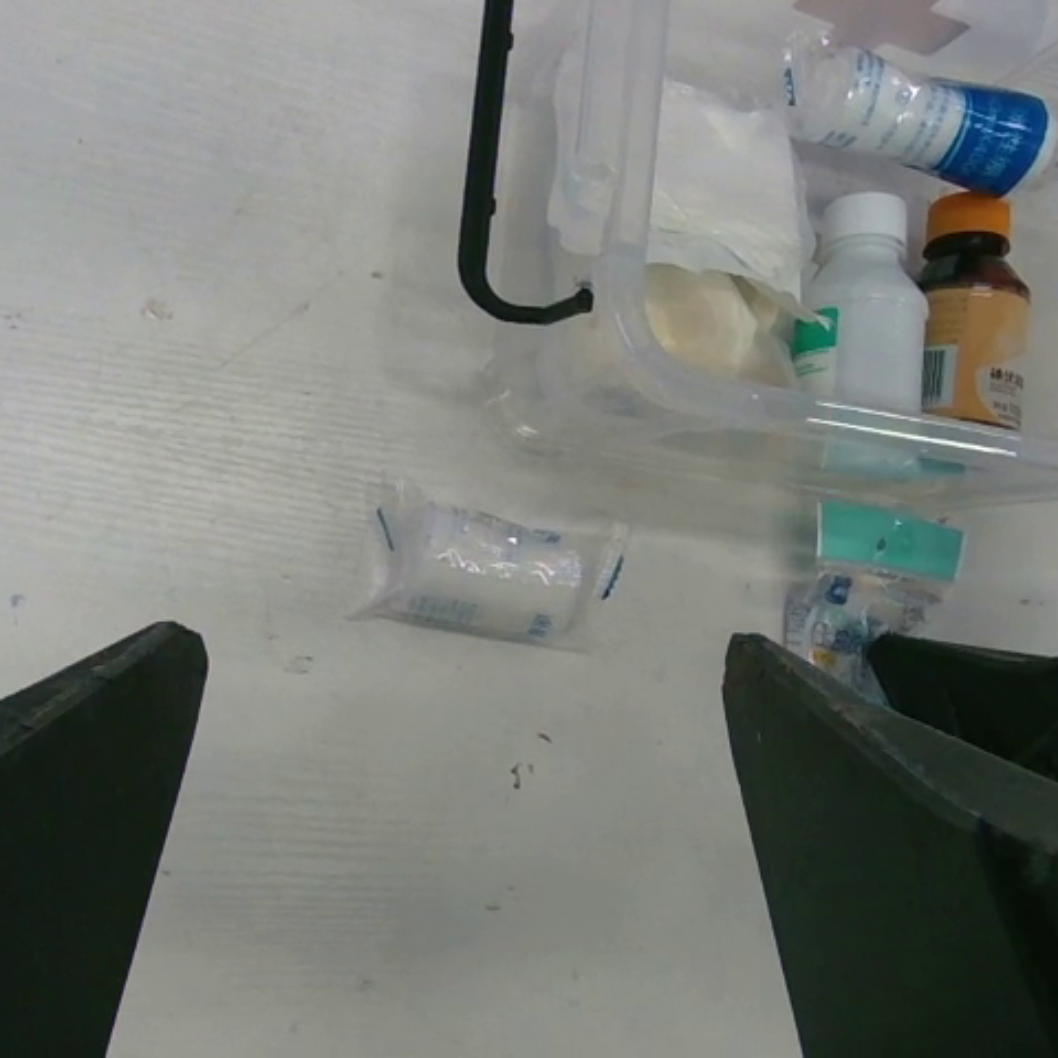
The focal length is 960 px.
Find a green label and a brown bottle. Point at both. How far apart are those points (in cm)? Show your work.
Green label: at (816, 331), depth ≈ 33.1 cm
Brown bottle: at (973, 287), depth ≈ 33.6 cm
Offset in the image plane ≈ 6.1 cm
Depth offset = 33.6 - 33.1 = 0.5 cm
Total distance = sqrt(offset in the image plane^2 + depth offset^2) = sqrt(6.1^2 + 0.5^2) = 6.1 cm
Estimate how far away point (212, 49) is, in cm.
30.5
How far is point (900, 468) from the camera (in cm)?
33.1
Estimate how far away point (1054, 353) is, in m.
0.400
